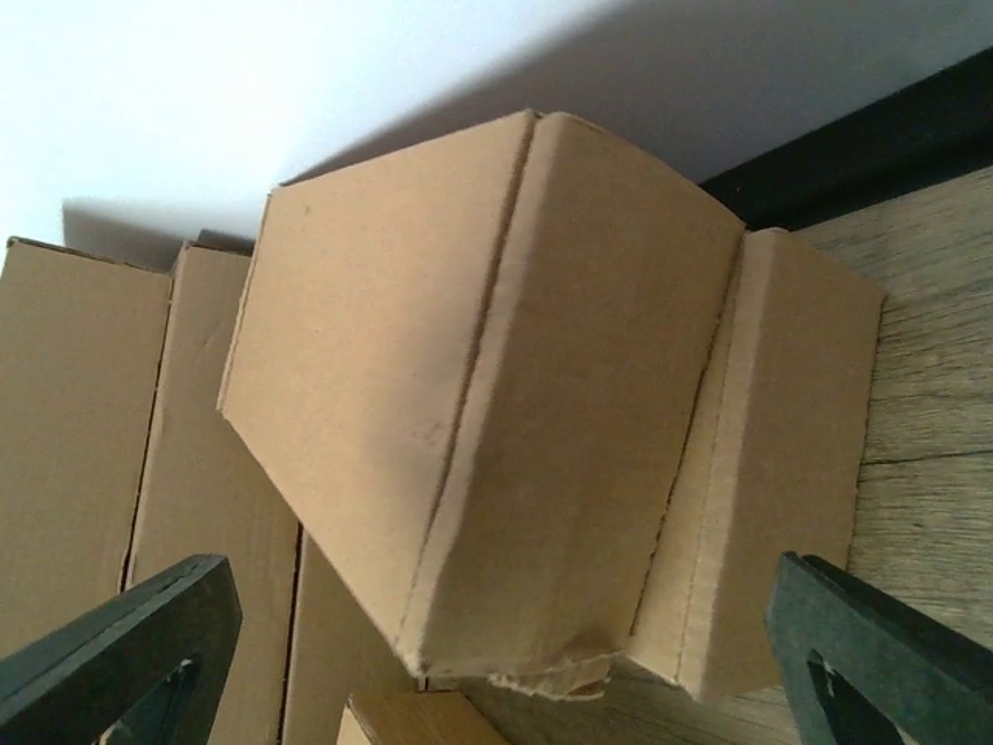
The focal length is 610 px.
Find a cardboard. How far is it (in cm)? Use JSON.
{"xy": [481, 306], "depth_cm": 9.8}
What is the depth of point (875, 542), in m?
0.14
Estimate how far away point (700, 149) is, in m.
0.19
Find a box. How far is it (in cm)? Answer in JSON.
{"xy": [401, 717], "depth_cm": 21.8}
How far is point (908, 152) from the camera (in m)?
0.16
